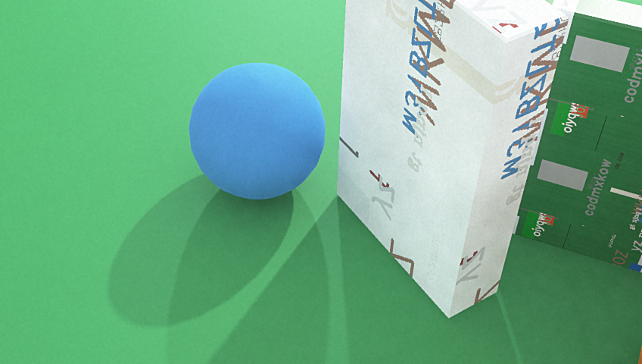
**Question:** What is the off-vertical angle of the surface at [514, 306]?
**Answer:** ~90°

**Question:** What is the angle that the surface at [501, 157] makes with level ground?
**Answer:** ~90°

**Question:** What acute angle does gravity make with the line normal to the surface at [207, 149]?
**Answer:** ~76°

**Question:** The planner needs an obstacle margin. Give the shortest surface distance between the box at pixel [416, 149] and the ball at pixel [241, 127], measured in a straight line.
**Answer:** ~0.7 cm

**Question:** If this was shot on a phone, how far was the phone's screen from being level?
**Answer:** ~45°

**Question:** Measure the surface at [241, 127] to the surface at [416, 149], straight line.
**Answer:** ~7.1 cm

